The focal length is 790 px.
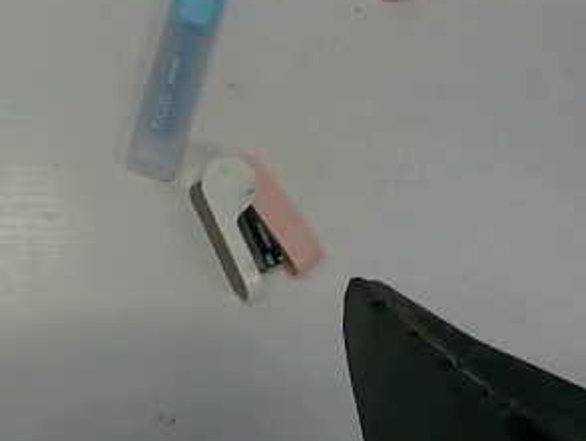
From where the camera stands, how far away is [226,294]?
368 mm

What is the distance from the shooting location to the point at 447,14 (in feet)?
1.374

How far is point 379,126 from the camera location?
40.1 centimetres

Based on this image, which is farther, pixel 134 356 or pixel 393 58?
pixel 393 58

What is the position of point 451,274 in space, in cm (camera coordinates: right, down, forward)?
(7.6, 2.6, 40.6)

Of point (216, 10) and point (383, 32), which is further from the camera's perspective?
point (383, 32)

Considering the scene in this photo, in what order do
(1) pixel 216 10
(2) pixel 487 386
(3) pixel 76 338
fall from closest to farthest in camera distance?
(2) pixel 487 386 → (3) pixel 76 338 → (1) pixel 216 10

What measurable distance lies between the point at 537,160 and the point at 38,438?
283mm

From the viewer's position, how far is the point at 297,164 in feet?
1.266

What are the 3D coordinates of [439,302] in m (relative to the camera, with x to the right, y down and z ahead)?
(0.070, 0.040, 0.402)

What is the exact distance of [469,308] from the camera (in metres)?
0.407

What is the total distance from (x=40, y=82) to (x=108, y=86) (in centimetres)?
3.2

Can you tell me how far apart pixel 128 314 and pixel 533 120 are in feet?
0.759

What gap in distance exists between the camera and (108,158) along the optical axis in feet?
1.168

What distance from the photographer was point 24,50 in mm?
348

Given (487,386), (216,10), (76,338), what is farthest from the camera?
(216,10)

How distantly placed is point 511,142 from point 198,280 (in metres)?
0.178

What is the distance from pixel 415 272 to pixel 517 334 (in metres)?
0.061

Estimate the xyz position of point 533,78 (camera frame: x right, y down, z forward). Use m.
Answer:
(0.123, -0.074, 0.431)

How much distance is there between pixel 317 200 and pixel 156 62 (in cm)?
10.2

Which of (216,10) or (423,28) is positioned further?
(423,28)

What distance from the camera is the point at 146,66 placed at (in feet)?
1.200

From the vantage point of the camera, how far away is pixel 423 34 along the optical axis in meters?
0.414
